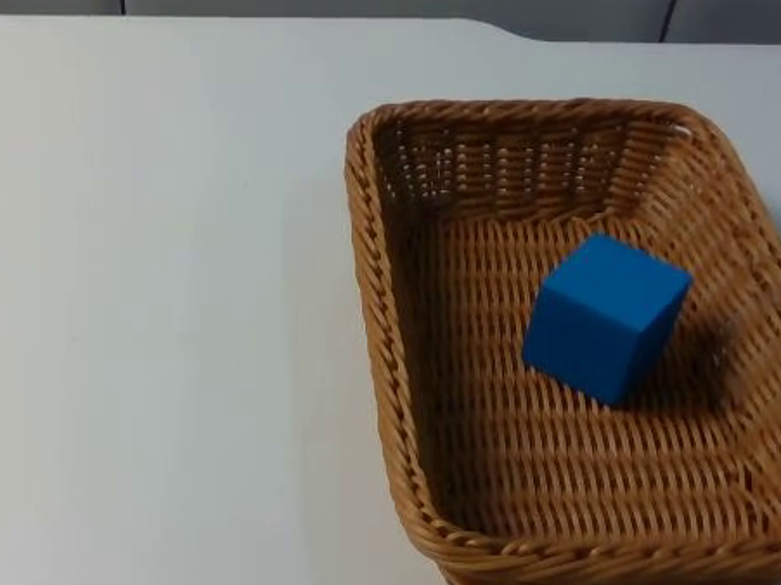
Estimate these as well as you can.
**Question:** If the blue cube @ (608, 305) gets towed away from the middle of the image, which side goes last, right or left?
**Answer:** left

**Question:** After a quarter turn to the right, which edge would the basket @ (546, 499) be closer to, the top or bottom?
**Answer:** bottom

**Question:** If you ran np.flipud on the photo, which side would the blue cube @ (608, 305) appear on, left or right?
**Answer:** right

